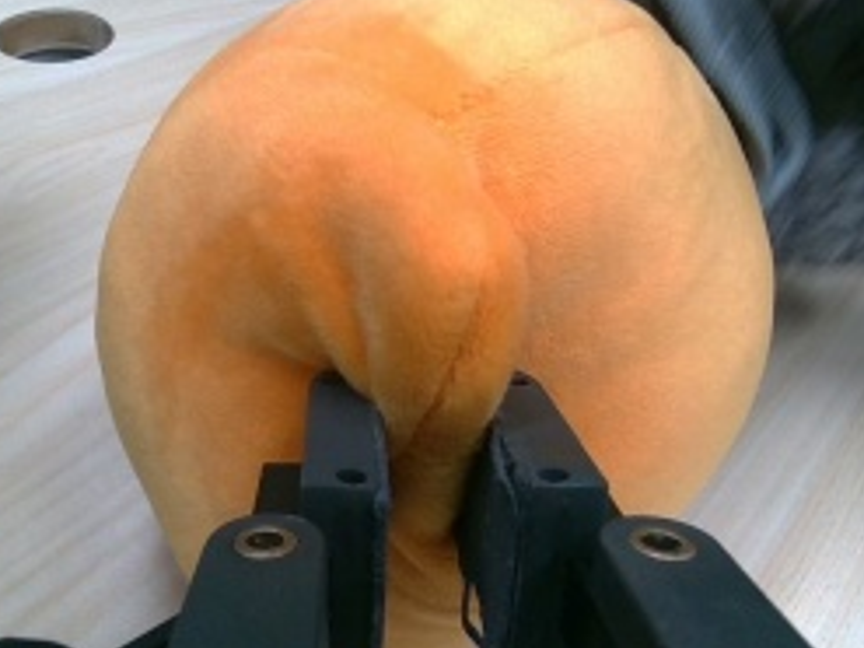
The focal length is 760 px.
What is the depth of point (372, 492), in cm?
7.5
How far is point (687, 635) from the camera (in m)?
0.058
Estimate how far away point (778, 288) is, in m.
0.260
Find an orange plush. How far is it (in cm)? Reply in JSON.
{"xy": [438, 204], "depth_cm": 8.4}
